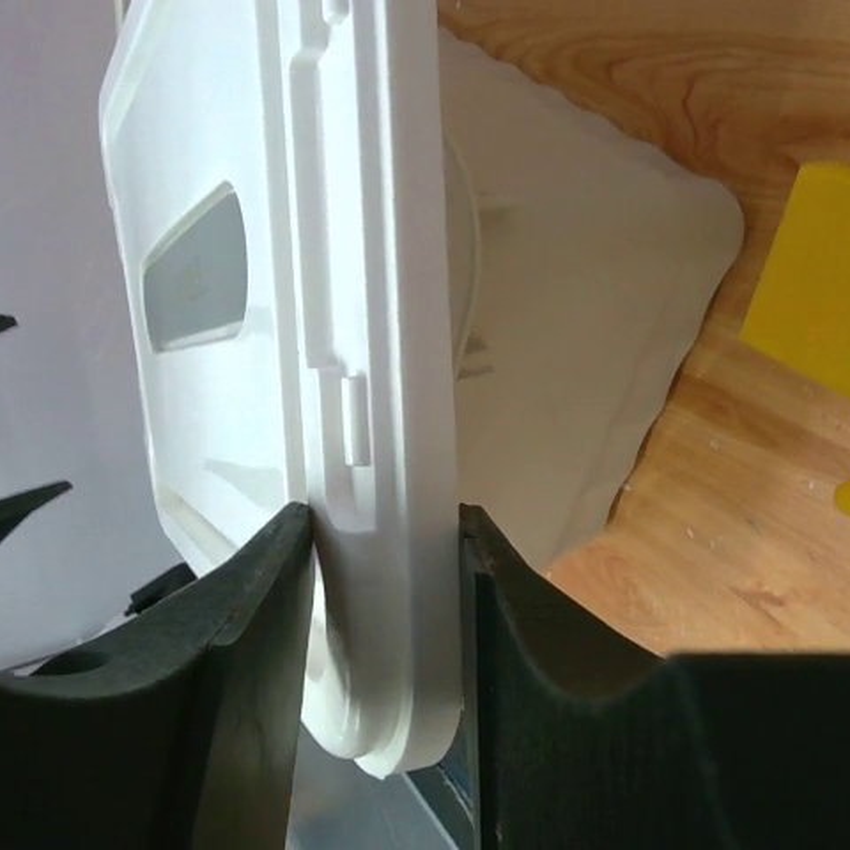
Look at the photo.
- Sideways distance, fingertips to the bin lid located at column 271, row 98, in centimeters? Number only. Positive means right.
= -2.1
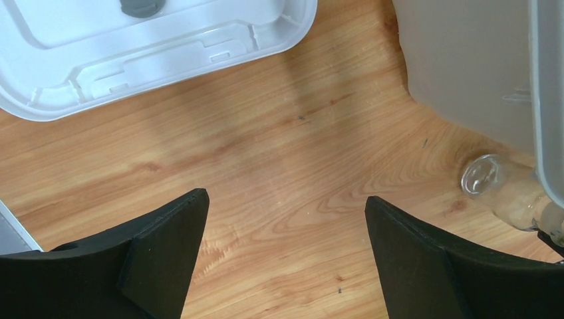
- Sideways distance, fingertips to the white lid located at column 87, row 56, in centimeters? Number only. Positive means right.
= -13.4
